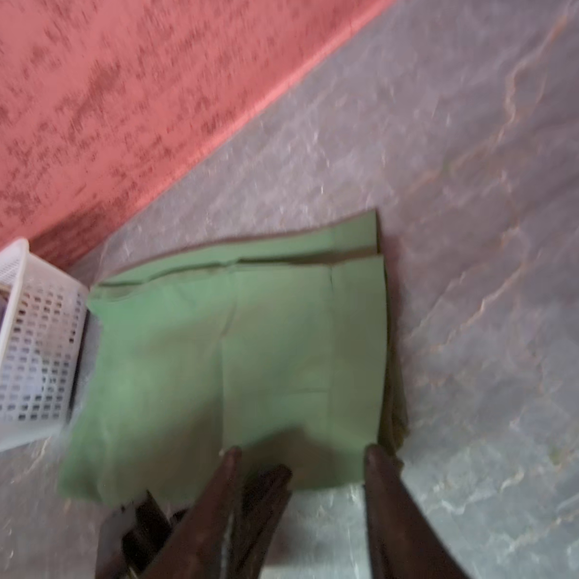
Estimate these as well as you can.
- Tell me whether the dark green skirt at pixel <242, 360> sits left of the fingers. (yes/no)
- Yes
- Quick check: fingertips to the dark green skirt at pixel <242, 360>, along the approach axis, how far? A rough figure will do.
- About 0.16 metres along the axis.
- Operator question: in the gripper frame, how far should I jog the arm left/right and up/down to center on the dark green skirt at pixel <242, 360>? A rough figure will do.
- Shift 0.05 metres left and 0.10 metres down.
